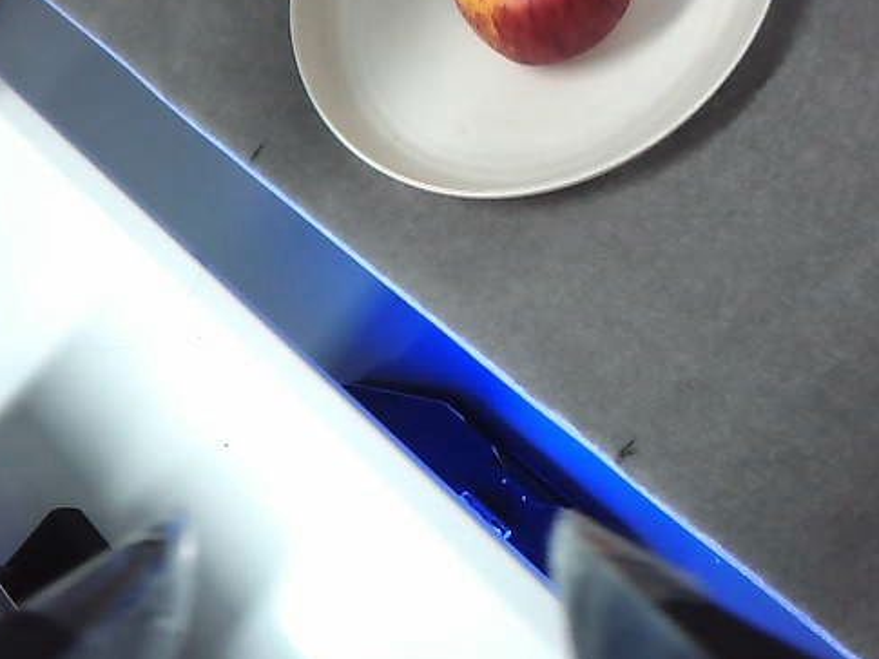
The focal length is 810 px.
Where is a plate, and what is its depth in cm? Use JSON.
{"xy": [423, 100], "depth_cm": 36.3}
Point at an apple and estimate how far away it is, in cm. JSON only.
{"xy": [544, 4], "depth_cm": 30.6}
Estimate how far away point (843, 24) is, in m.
0.31
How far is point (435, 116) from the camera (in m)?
0.36
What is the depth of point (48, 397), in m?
0.41
